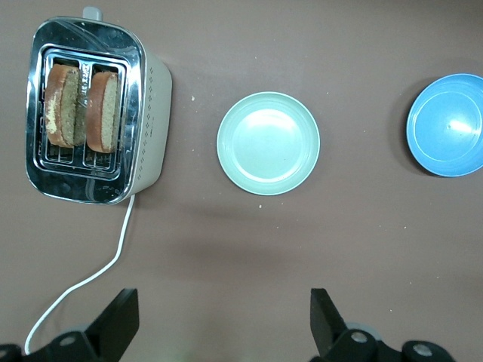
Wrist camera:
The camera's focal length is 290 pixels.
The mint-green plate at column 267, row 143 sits 582 mm from the camera.
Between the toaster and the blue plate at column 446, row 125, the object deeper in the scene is the blue plate.
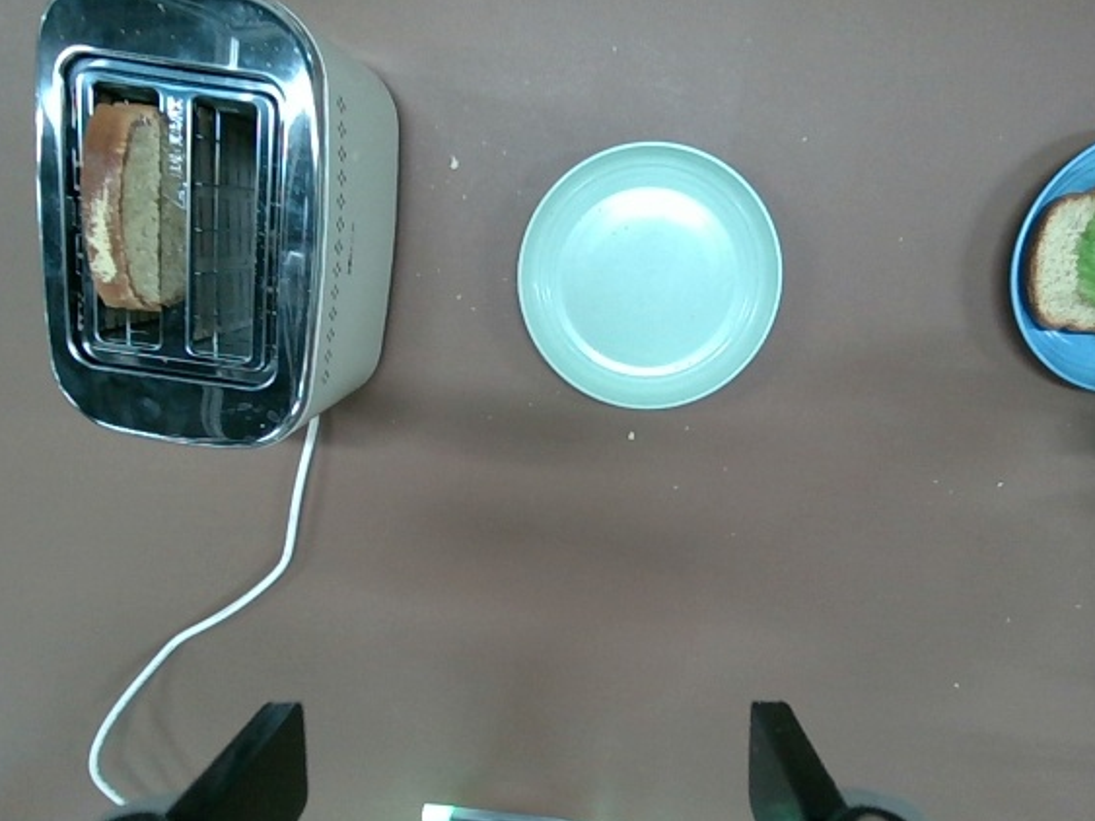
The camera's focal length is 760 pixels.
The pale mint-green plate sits 585 mm from the camera.
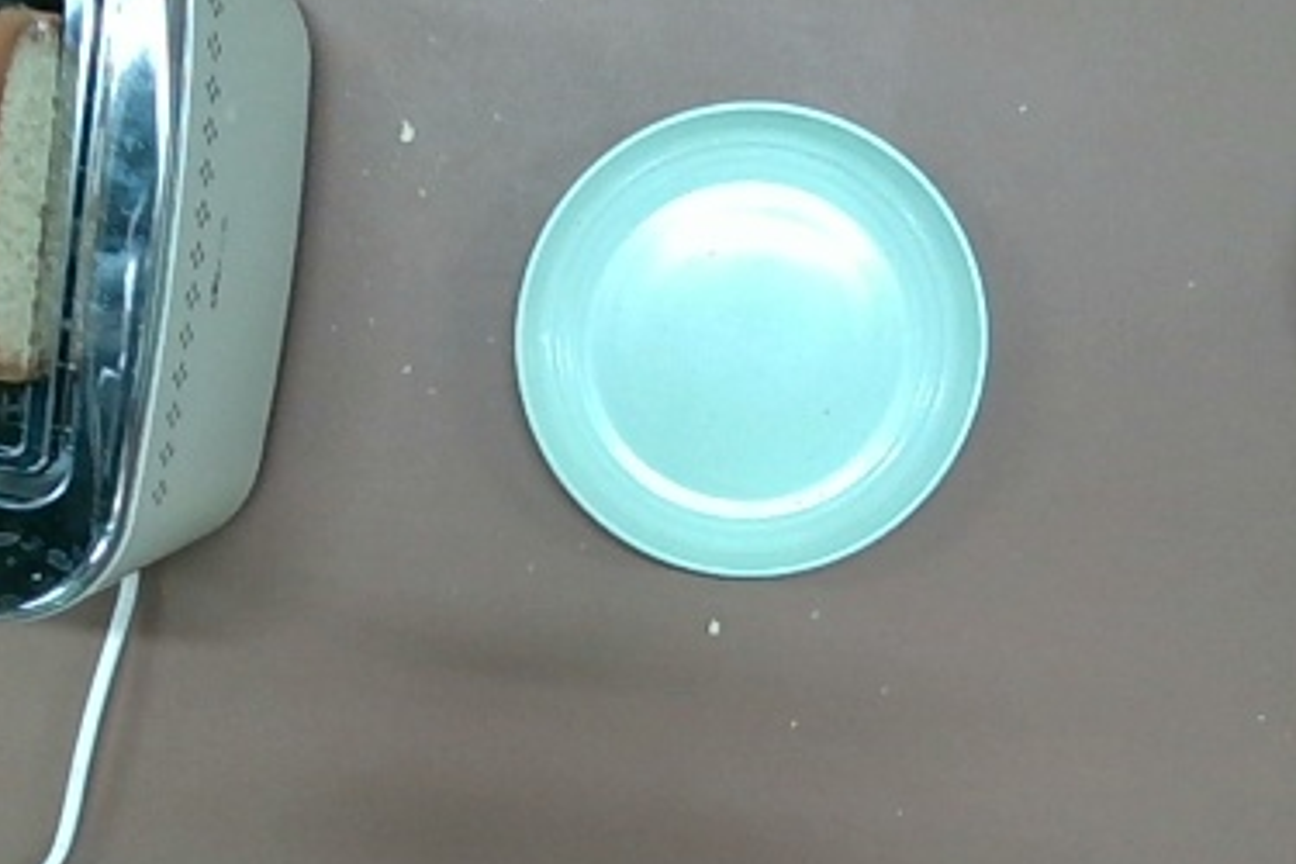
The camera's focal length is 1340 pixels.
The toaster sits 459 mm from the camera.
